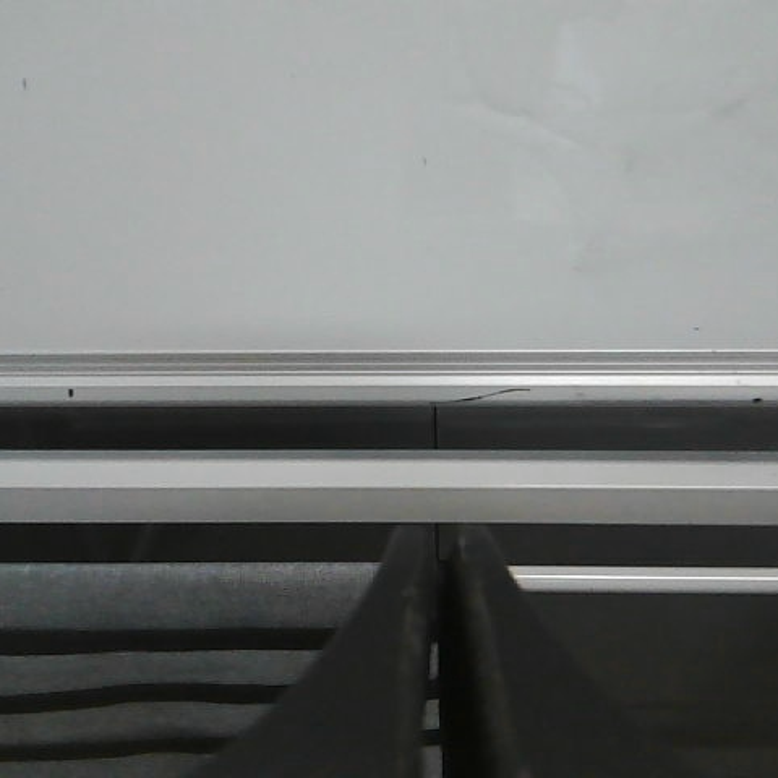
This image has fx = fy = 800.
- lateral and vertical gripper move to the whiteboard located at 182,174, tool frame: 71 millimeters to the left, 40 millimeters up
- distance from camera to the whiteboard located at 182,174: 228 millimeters
